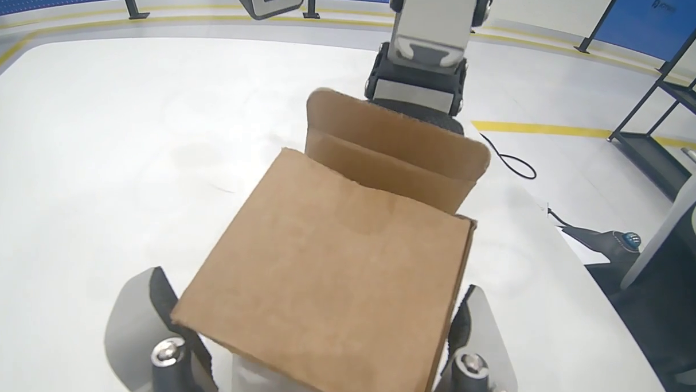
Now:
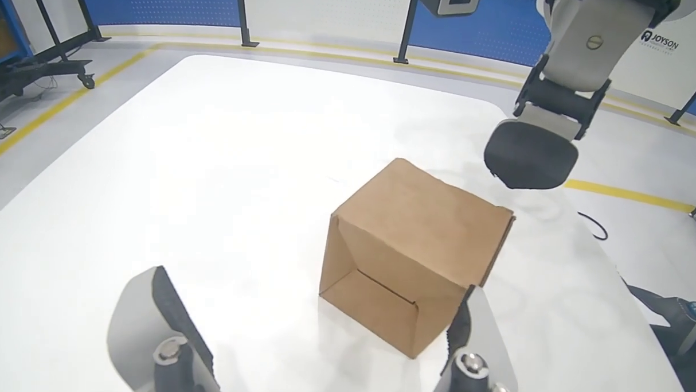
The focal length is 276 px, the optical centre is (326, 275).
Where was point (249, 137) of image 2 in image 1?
[106, 143]
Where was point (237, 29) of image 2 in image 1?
[121, 1]
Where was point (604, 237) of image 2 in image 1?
[532, 175]
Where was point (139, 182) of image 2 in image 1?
out of view
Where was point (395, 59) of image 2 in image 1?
[305, 14]
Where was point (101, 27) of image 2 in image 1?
out of view
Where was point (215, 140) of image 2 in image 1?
[60, 157]
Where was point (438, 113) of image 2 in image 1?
[349, 75]
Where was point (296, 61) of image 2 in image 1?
[194, 27]
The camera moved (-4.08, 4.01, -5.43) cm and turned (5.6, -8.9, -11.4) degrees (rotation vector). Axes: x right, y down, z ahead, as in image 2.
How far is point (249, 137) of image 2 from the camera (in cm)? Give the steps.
Match in image 1: (106, 143)
Lens distortion: too large to triangulate
Estimated depth ≈ 33.1 cm
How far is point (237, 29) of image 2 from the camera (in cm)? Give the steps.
Match in image 1: (121, 1)
Lens distortion: too large to triangulate
Estimated depth ≈ 238.2 cm
